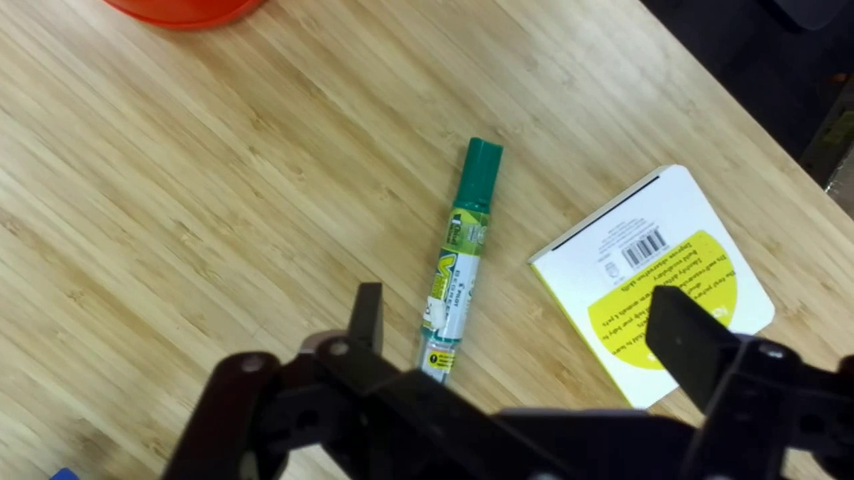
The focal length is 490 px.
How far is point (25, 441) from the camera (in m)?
0.267
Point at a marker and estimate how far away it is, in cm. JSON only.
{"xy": [462, 256], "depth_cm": 24.1}
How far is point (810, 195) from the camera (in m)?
0.266
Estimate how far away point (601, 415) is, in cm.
9.7
